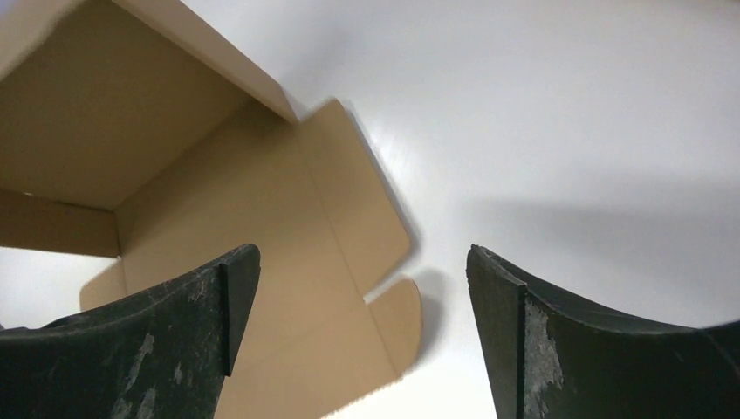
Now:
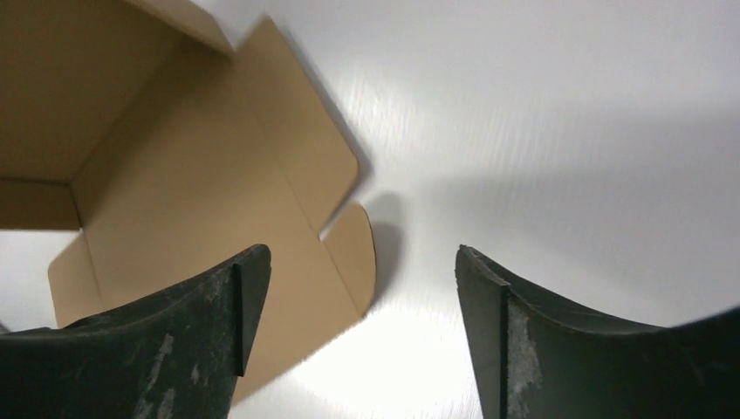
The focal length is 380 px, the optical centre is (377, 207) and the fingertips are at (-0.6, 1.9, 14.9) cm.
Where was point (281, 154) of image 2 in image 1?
[334, 219]
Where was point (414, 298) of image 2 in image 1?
[448, 364]
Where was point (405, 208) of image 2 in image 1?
[448, 284]
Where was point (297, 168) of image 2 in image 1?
[349, 234]
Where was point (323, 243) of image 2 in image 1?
[367, 306]
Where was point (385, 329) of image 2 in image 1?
[419, 390]
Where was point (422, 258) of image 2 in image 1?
[459, 329]
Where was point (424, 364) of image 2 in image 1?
out of view
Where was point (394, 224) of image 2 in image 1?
[438, 298]
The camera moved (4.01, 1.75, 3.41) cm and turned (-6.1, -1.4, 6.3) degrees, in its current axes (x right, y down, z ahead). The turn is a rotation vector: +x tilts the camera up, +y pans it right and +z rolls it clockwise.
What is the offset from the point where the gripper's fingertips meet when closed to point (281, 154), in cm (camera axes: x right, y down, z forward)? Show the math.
Match in image 1: (334, 219)
Lens distortion: small
With the camera's turn undone = (334, 219) rotated by (6.1, 1.4, -6.3) degrees = (343, 183)
Parallax in x = 343 - 281 = 62 px
Pixels from centre = 343 - 377 = -34 px
Depth = (focal length * move right - pixels from centre * move ahead) / parallax = (380 * 4.01 - (-34) * 3.41) / 62 = (1523.8 - (-115.94)) / 62 = 1639.74 / 62 = 26.4 cm
Right of the camera = (x - centre x) * depth / focal length = (281 - 377) * 26.4 / 380 = -6.7 cm
Down from the camera = (y - centre y) * depth / focal length = (154 - 207) * 26.4 / 380 = -3.7 cm
Offset = (right, down, depth) - fingertips = (-6.7, -3.7, 26.4) - (-0.6, 1.9, 14.9) = (-6.1, -5.6, 11.5) cm
Is that point where the fingertips would close? no
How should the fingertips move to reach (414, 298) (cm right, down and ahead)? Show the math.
Match in image 1: (448, 364)
Lens distortion: small
With the camera's turn undone = (448, 364) rotated by (6.1, 1.4, -6.3) degrees = (469, 310)
Parallax in x = 469 - 414 = 55 px
Pixels from centre = 469 - 377 = 92 px
Depth = (focal length * move right - pixels from centre * move ahead) / parallax = (380 * 4.01 - 92 * 3.41) / 55 = (1523.8 - 313.72) / 55 = 1210.08 / 55 = 22.0 cm
Right of the camera = (x - centre x) * depth / focal length = (414 - 377) * 22.0 / 380 = 2.1 cm
Down from the camera = (y - centre y) * depth / focal length = (298 - 207) * 22.0 / 380 = 5.3 cm
Offset = (right, down, depth) - fingertips = (2.1, 5.3, 22.0) - (-0.6, 1.9, 14.9) = (2.7, 3.4, 7.1) cm
Is that point where the fingertips would close? no
